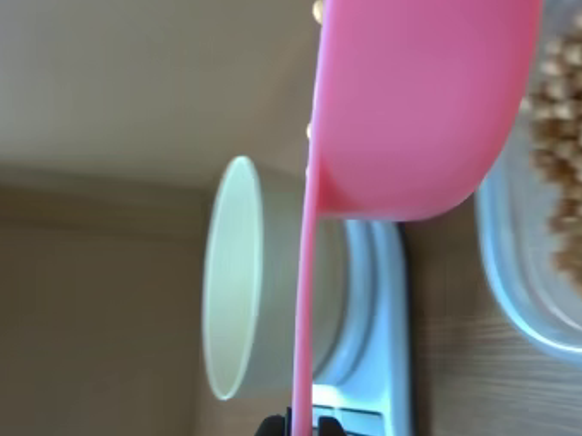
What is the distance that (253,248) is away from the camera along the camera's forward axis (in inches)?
18.06

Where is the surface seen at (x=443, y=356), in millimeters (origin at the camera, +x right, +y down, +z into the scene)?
(86, 78, 309)

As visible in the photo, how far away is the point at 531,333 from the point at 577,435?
0.332ft

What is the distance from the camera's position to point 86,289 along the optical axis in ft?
3.607

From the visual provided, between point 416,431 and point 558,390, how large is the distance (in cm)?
12.0

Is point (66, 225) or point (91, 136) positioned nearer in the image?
point (91, 136)

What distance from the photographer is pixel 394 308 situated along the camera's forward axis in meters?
0.335

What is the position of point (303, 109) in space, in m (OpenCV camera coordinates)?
(0.014, -0.119, 0.614)

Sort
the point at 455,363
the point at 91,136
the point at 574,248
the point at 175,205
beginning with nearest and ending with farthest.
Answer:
the point at 574,248 → the point at 455,363 → the point at 91,136 → the point at 175,205

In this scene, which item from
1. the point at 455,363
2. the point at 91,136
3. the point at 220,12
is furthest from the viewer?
the point at 91,136

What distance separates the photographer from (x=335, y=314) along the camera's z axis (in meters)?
0.338

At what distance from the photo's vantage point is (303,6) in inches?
25.05

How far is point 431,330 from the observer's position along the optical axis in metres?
0.323

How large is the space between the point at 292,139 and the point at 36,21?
0.335 m

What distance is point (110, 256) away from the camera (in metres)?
1.124

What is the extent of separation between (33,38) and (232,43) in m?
0.246

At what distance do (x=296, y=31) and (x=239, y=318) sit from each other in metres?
0.379

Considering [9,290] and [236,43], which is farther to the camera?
[9,290]

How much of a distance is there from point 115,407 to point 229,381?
0.777 meters

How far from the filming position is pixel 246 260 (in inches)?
18.17

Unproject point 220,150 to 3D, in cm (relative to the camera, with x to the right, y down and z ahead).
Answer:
(-12.6, -12.2, 101.5)

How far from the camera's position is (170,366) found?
1115 mm

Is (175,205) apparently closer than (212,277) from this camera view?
No
